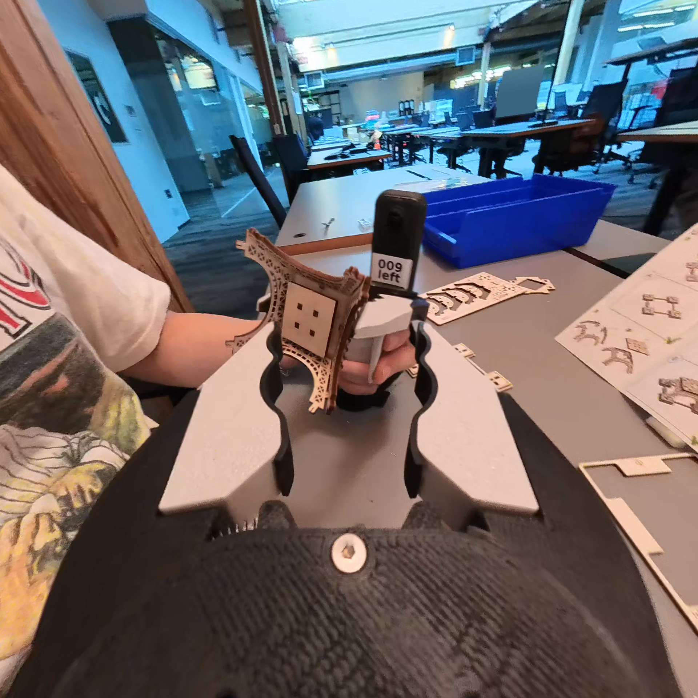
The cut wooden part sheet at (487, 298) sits 44.6 centimetres from the camera.
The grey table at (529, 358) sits 33.6 centimetres from the camera.
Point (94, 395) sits 24.4 centimetres from the camera.
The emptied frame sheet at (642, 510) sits 20.3 centimetres from the camera.
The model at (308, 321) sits 15.3 centimetres from the camera.
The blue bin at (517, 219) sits 50.3 centimetres from the camera.
